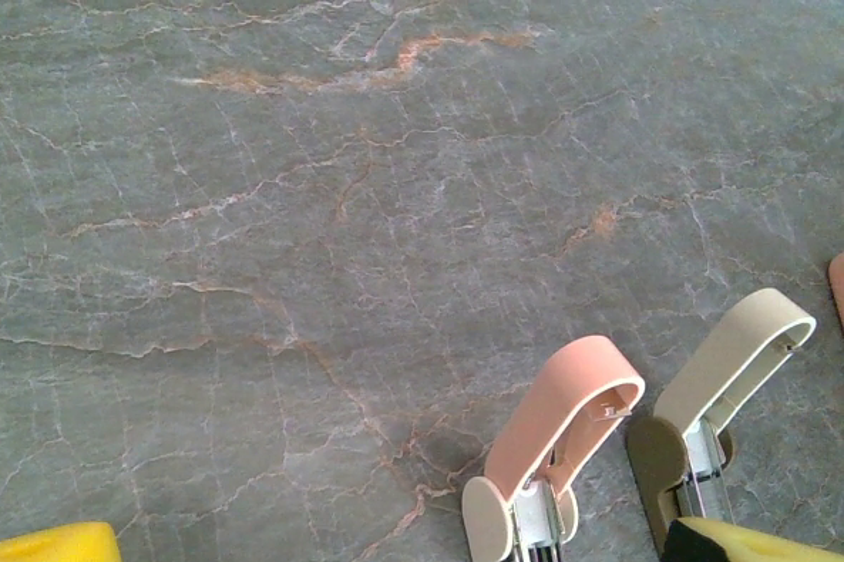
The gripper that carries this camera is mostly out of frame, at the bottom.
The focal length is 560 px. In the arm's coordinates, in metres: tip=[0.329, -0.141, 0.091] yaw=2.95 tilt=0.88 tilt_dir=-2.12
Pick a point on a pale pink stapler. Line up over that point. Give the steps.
Pale pink stapler: pixel (520, 508)
Spot straight below the gripper: (285, 549)
Error right in the picture ≈ 0.067 m
Error up in the picture ≈ 0.012 m
Picture right, in the arm's axes = (cos(yaw), sin(yaw)) = (cos(2.95), sin(2.95)) = (-0.982, 0.190)
Picture up, in the arm's axes = (-sin(yaw), cos(yaw)) = (-0.190, -0.982)
Move = error right × picture right + error up × picture up = 0.067 × (-0.982, 0.190) + 0.012 × (-0.190, -0.982) = (-0.068, 0.001) m
Target = tip + move = (0.329, -0.141) + (-0.068, 0.001) = (0.261, -0.140) m
Distance to move = √((-0.068)² + 0.001²) = 0.068 m
Lined up before the move (within 0.02 m)? 0.068 ≥ 0.02, so no
